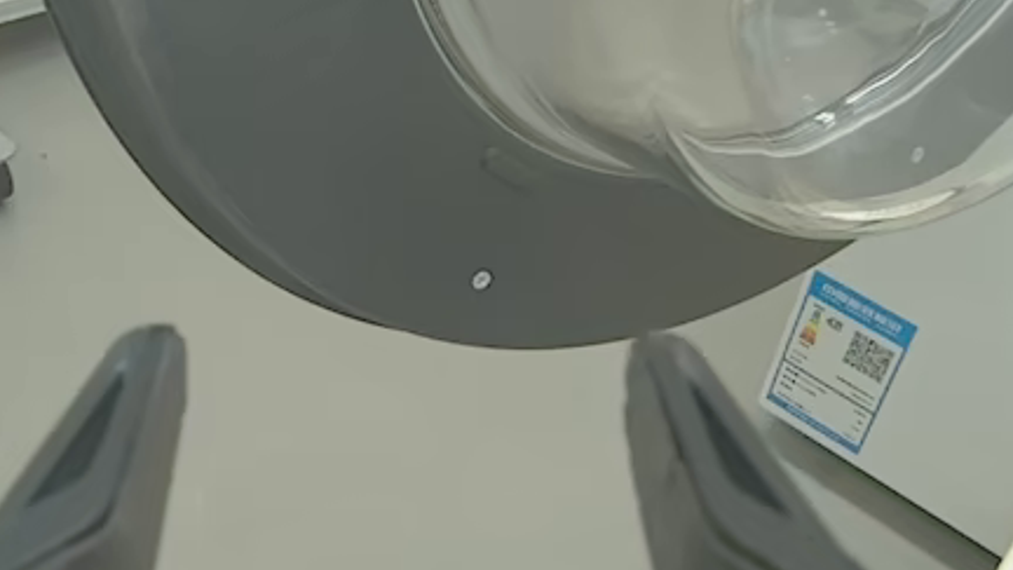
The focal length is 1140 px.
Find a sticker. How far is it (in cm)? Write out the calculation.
Location: (845, 345)
Edge pixels: (787, 340), (889, 387)
Span in pixels = sqrt((889 - 787)^2 + (387 - 340)^2) = 112 px
Actual span ≈ 6.4 cm
Distance from the camera = focal length * actual span / span in pixels = 1140 * 6.4 / 112 = 65.1 cm
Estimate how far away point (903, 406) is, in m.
0.668
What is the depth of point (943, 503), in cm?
67.2
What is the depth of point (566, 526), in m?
0.685
